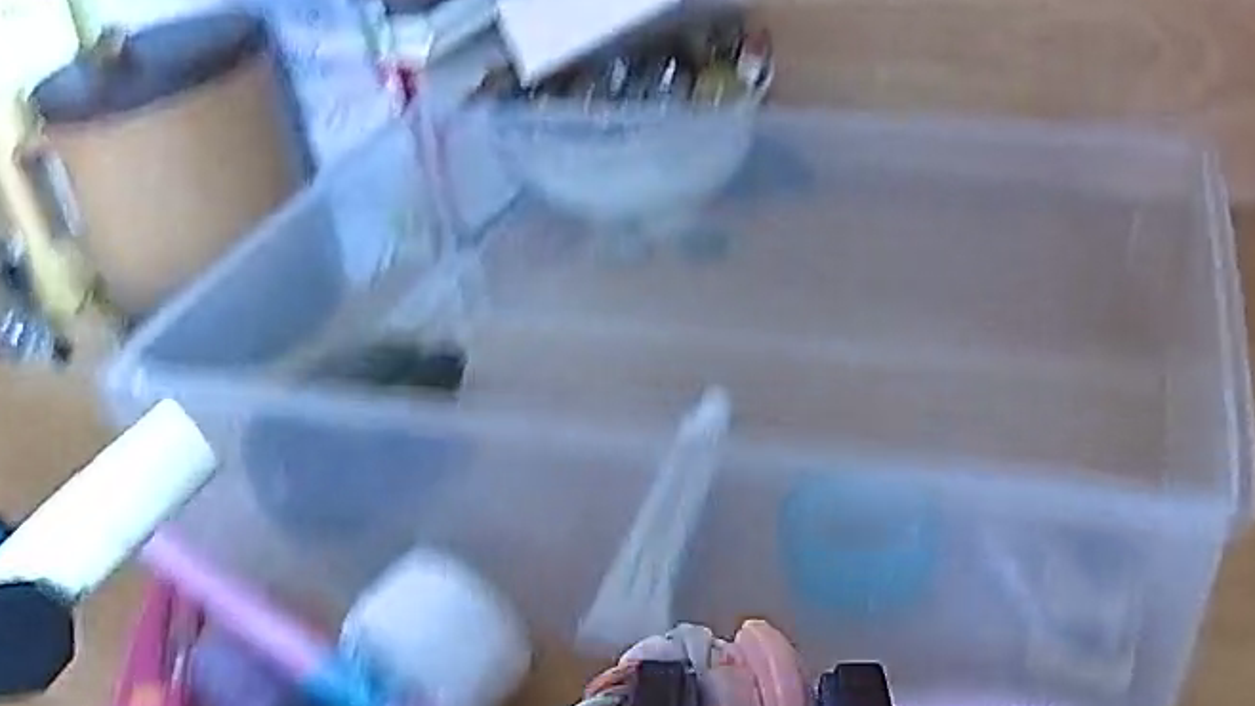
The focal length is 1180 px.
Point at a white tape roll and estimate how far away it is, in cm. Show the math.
Position in the image: (432, 624)
Endpoints: (370, 583), (518, 688)
Apparent size = sqrt((518 - 370)^2 + (688 - 583)^2) = 181 px
Physical size ≈ 4.0 cm
Distance from the camera = focal length * physical size / apparent size = 1180 * 4.0 / 181 = 26.1 cm
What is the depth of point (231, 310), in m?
0.299
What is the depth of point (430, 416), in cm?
23.4
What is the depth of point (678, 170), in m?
0.362
